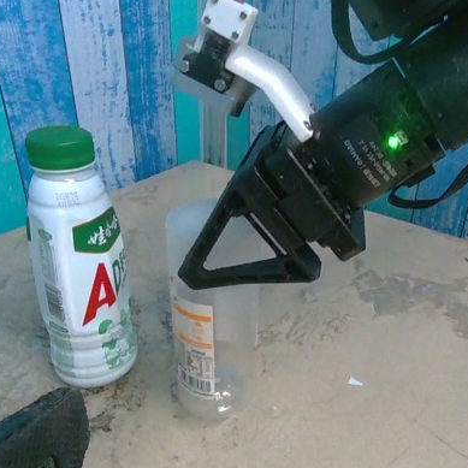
(1) If the white bottle at x=72, y=225 were slid sideways to the nearer side edge of the photo, which edge would it reach, right or left?
Solution: left
(2) Sweeping a ruler's edge bottom-to-top across the picture, which object does it meet first, the dark green cap at x=54, y=147 or the white bottle at x=72, y=225?
Solution: the white bottle
(3) If the two vertical halves of the frame changed places, would the white bottle at x=72, y=225 be found to the right of the centre line?
Solution: yes
